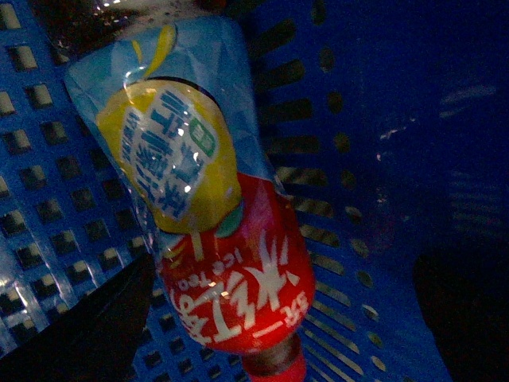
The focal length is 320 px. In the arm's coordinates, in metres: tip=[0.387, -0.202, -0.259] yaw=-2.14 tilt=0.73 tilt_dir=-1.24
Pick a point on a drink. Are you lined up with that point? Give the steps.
Drink: at (230, 263)
Where the gripper would land if lowered straight down: (259, 259)
Error right in the image ≈ -0.010 m
Error up in the image ≈ -0.001 m
Image right, in the arm's axes = (cos(yaw), sin(yaw)) = (cos(-2.14), sin(-2.14)) = (-0.539, -0.842)
Image up, in the arm's axes = (-sin(yaw), cos(yaw)) = (0.842, -0.539)
Move = error right · image right + error up · image up = -0.010 · (-0.539, -0.842) + (-0.001) · (0.842, -0.539) = (0.005, 0.009) m
Goal = tip + move = (0.387, -0.202) + (0.005, 0.009) = (0.392, -0.193) m
Distance to move = √(0.005² + 0.009²) = 0.010 m
Lined up (within 0.02 m)? 0.010 < 0.02, so yes
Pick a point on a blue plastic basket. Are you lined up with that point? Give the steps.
Blue plastic basket: at (48, 159)
Where the gripper would land if lowered straight down: (259, 259)
Error right in the image ≈ -0.067 m
Error up in the image ≈ 0.036 m
Image right, in the arm's axes = (cos(yaw), sin(yaw)) = (cos(-2.14), sin(-2.14)) = (-0.539, -0.842)
Image up, in the arm's axes = (-sin(yaw), cos(yaw)) = (0.842, -0.539)
Move = error right · image right + error up · image up = -0.067 · (-0.539, -0.842) + 0.036 · (0.842, -0.539) = (0.066, 0.037) m
Goal = tip + move = (0.387, -0.202) + (0.066, 0.037) = (0.453, -0.165) m
Distance to move = √(0.066² + 0.037²) = 0.076 m
Lined up (within 0.02 m)? 0.076 ≥ 0.02, so no
